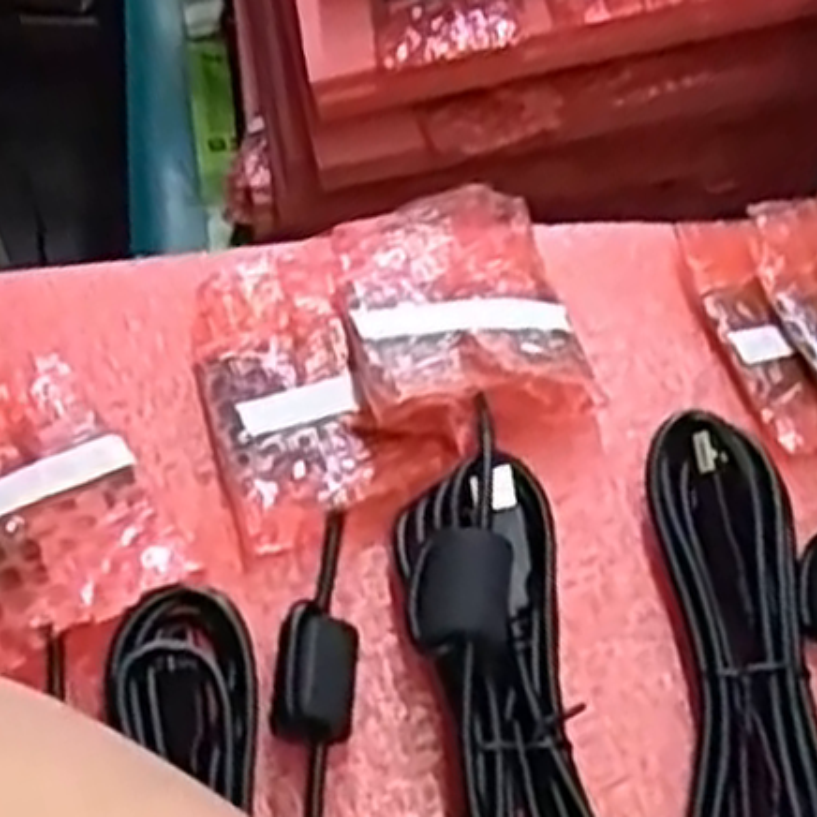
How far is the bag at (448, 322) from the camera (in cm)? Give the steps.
Edges: (454, 189), (505, 414)
Physical span ≈ 7.1 cm
Apparent span = sqrt((505 - 454)^2 + (414 - 189)^2) = 231 px
Focal length ≈ 1460 px
Depth = focal length * physical span / apparent span = 1460 * 7.1 / 231 = 44.9 cm
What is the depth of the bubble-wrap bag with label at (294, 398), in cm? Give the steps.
Edges: (242, 257), (300, 543)
Physical span ≈ 8.7 cm
Apparent span = sqrt((300 - 242)^2 + (543 - 257)^2) = 292 px
Depth = focal length * physical span / apparent span = 1460 * 8.7 / 292 = 43.5 cm
